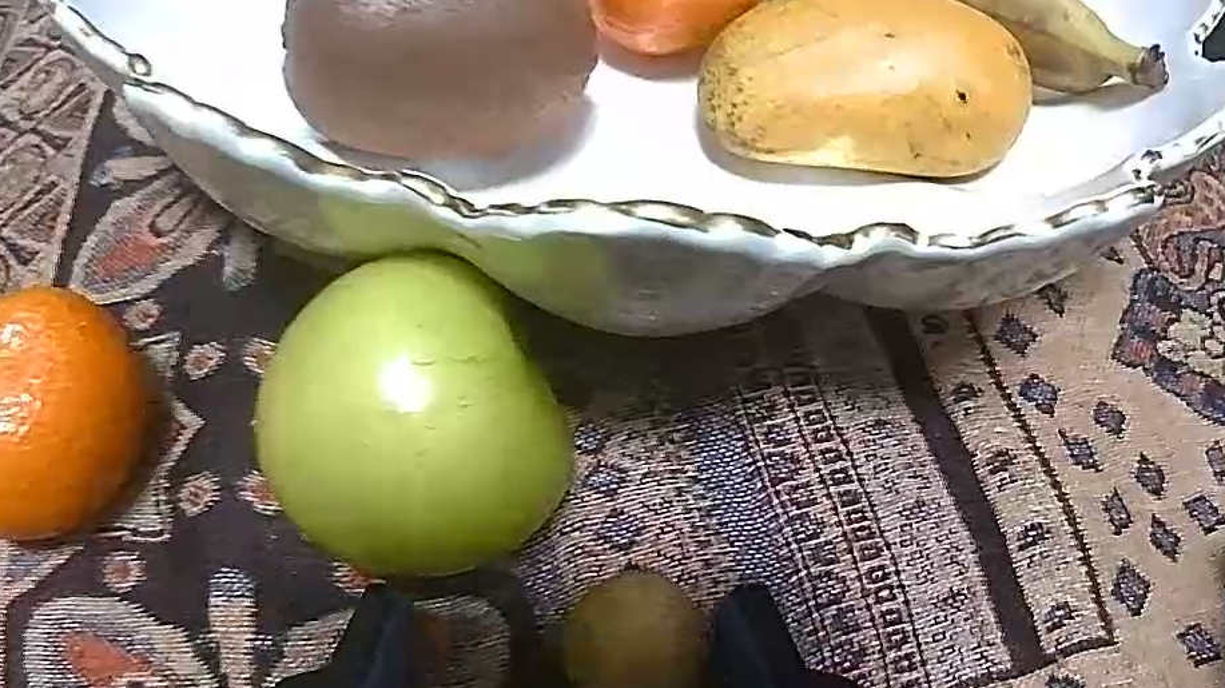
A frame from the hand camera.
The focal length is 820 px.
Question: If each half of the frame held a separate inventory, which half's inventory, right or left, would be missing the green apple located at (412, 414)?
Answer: Right

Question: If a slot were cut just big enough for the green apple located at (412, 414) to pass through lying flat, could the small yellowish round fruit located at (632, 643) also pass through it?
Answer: Yes

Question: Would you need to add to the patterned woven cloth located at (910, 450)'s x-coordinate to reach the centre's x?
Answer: No

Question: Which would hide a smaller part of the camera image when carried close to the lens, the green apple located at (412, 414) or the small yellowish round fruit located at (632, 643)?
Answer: The small yellowish round fruit

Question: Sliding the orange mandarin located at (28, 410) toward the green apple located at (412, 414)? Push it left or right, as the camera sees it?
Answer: Right

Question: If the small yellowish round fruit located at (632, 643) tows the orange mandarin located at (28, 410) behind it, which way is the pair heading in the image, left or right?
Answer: Right

